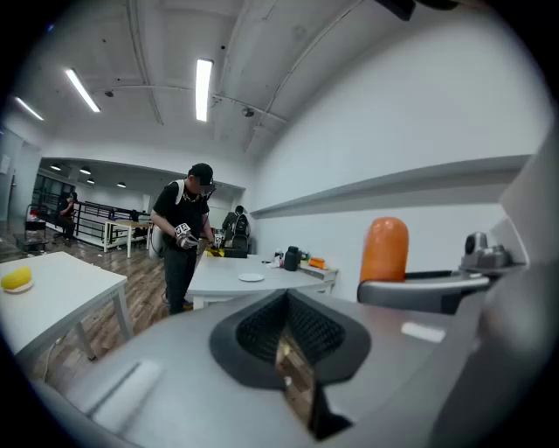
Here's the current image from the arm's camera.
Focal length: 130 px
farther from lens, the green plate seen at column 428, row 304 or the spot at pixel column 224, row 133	not in this picture
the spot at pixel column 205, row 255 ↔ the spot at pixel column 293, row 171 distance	136.9 cm
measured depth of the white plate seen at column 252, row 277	80.4 cm
